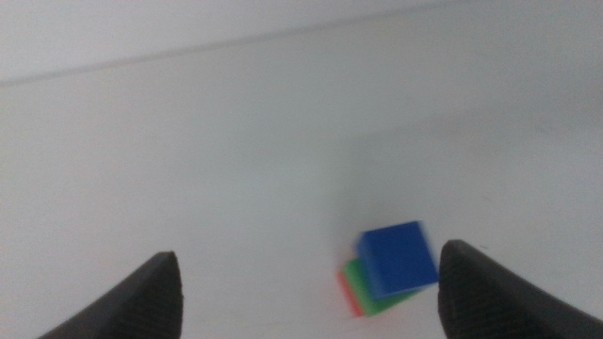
Operator: Find the blue cube and give the pixel. Format: JSON
Robot: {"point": [399, 256]}
